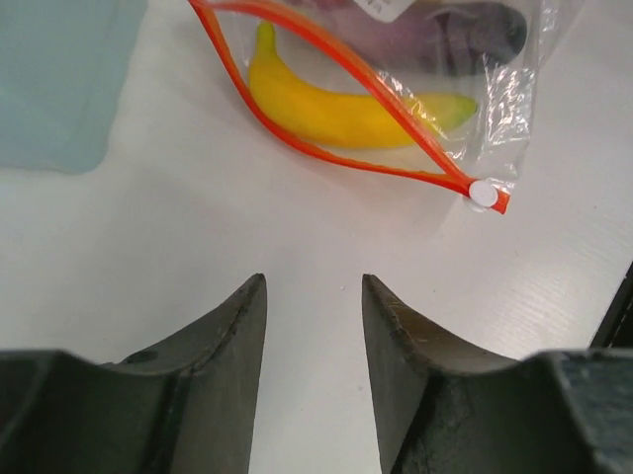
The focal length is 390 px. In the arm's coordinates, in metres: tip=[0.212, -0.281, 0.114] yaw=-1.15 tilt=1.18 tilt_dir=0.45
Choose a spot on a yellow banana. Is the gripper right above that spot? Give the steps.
Yellow banana: at (343, 120)
Where the gripper would land: (326, 313)
Gap right in the image ≈ 0.014 m
Gap up in the image ≈ 0.114 m
Image right, in the arm's axes = (cos(yaw), sin(yaw)) = (cos(-1.15), sin(-1.15)) = (0.408, -0.913)
Image up, in the arm's axes = (-sin(yaw), cos(yaw)) = (0.913, 0.408)
Move = gap right · image right + gap up · image up = 0.014 · (0.408, -0.913) + 0.114 · (0.913, 0.408) = (0.110, 0.034) m
Goal = tip + move = (0.212, -0.281) + (0.110, 0.034) = (0.322, -0.247) m
Distance to move = √(0.110² + 0.034²) = 0.115 m
Lined up (within 0.02 m)? 0.115 ≥ 0.02, so no
